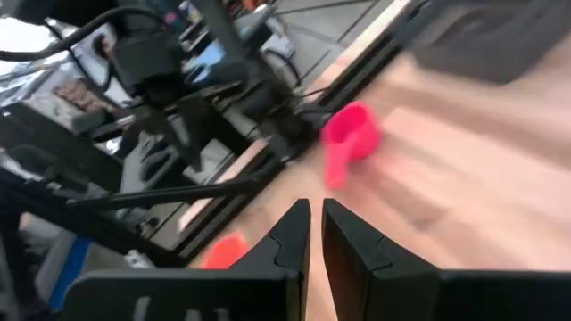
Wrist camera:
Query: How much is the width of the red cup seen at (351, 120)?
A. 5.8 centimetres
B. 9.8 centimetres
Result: B.
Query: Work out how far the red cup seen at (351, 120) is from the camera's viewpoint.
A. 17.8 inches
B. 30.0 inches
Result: A.
